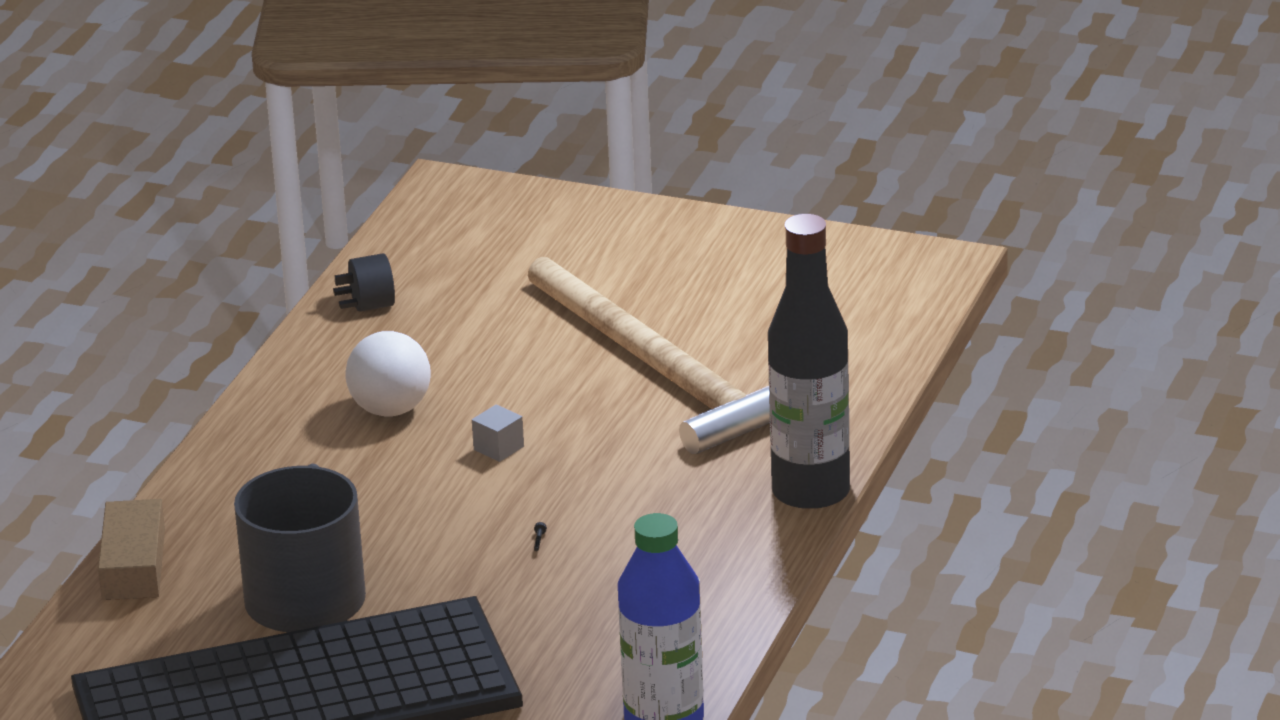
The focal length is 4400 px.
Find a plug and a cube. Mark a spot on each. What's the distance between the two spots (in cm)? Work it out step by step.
Plug: at (367, 283), depth ~ 357.7 cm
Cube: at (497, 433), depth ~ 338.8 cm
Difference in the image plane ~ 16.3 cm
Depth difference = 357.7 - 338.8 = 18.9 cm
Straight-line distance = sqrt(difference in the image plane**2 + depth difference**2) = sqrt(16.3**2 + 18.9**2) = 25.0 cm
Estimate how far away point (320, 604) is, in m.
3.21
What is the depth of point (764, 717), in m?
4.59
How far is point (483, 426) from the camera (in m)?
3.40
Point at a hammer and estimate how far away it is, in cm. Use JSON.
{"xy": [662, 357], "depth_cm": 348.3}
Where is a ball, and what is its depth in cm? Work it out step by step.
Position in the image: (387, 373)
Opposite edges: (357, 403), (417, 343)
Size in pixels = sqrt((417 - 357)**2 + (403 - 343)**2) = 85 px
Real size ~ 6.6 cm
Depth = focal length * real size / size in pixels = 4400 * 6.6 / 85 = 341.6 cm
